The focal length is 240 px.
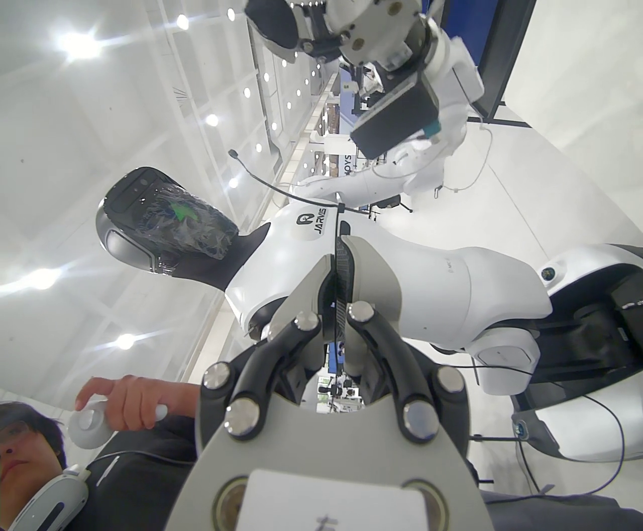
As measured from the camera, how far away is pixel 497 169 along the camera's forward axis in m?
1.710

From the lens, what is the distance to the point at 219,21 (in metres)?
3.534

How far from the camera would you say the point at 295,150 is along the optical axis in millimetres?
6291

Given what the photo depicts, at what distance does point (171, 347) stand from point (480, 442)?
402.3cm

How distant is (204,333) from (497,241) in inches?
172.13

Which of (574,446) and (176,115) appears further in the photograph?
(176,115)

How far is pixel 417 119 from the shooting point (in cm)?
18.5

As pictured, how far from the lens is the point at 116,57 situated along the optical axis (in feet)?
7.815

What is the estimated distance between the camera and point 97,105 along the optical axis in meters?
2.338

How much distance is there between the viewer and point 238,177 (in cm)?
460.7

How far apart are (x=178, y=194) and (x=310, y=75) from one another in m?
7.774

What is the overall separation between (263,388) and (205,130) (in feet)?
15.177

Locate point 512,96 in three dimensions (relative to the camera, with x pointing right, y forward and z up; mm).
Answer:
(496, 598, 413)

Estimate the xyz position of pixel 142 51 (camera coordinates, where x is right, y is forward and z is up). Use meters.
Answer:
(-2.165, 2.617, 2.424)

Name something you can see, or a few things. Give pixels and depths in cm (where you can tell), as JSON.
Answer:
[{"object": "zip tie", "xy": [277, 187]}, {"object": "small block", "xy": [341, 208], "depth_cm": 46.1}]

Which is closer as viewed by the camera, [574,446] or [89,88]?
[574,446]

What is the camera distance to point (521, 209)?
4.686 ft

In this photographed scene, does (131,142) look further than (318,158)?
No
